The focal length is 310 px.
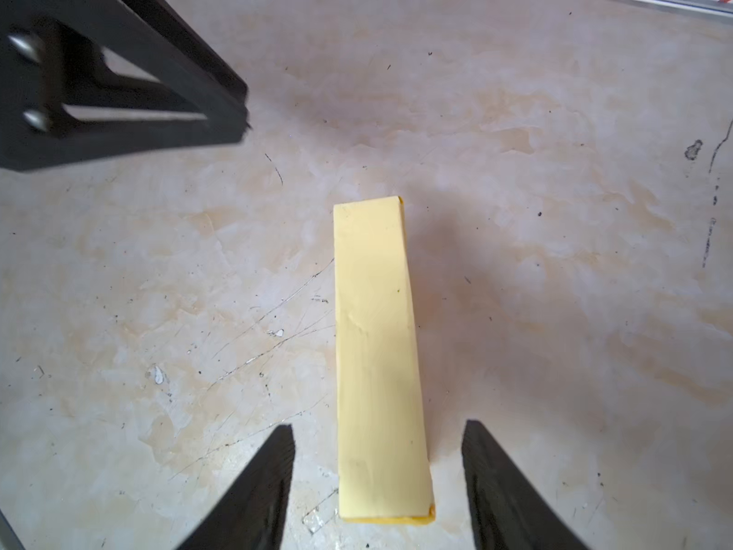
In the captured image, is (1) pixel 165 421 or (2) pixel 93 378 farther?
(2) pixel 93 378

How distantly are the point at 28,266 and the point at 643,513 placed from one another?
604 millimetres

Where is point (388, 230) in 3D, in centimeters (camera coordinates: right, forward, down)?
(1.3, 17.1, -2.3)

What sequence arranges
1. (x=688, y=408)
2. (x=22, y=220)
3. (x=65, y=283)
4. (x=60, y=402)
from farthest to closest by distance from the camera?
(x=22, y=220) → (x=65, y=283) → (x=60, y=402) → (x=688, y=408)

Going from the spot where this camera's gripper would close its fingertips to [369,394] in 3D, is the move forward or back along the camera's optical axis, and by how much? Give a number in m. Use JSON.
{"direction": "forward", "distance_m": 0.053}

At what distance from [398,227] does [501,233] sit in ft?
0.453

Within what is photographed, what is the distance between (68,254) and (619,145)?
0.574m

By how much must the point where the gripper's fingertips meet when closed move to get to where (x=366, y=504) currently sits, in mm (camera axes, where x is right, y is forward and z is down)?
(-1, 40, 44)

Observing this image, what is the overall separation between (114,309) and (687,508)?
0.487 metres

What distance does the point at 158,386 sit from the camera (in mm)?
286

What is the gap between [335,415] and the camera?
249 millimetres

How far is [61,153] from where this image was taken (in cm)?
11.3

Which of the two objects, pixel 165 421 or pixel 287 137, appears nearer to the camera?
pixel 165 421

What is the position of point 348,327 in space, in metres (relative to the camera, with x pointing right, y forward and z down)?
(-0.009, 0.160, 0.025)

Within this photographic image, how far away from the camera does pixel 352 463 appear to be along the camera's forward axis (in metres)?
0.141

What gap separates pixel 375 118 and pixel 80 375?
0.378 metres

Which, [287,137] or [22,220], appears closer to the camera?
[287,137]

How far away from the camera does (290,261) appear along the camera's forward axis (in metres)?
0.298

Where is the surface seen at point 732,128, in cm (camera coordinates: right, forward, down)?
(31.5, 25.4, -11.9)

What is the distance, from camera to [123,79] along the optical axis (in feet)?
0.470

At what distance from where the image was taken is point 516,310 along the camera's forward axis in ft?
0.804

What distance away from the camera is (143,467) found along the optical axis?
266 millimetres

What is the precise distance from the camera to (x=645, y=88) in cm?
28.0

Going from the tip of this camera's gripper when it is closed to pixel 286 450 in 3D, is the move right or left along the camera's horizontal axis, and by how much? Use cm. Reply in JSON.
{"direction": "left", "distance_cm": 2.6}

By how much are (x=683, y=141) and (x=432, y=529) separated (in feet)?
1.182

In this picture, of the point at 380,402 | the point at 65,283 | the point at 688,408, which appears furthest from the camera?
the point at 65,283

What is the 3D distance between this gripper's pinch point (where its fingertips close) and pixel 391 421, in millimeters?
50
